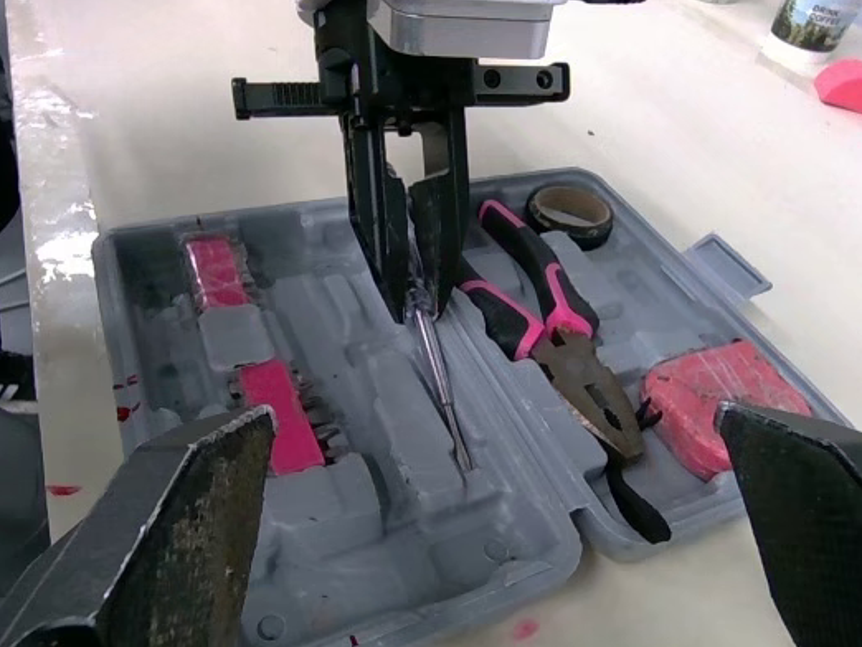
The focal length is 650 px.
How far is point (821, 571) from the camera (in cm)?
7.5
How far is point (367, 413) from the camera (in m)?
0.227
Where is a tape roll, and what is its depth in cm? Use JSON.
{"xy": [573, 208], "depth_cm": 32.7}
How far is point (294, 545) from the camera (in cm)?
18.8
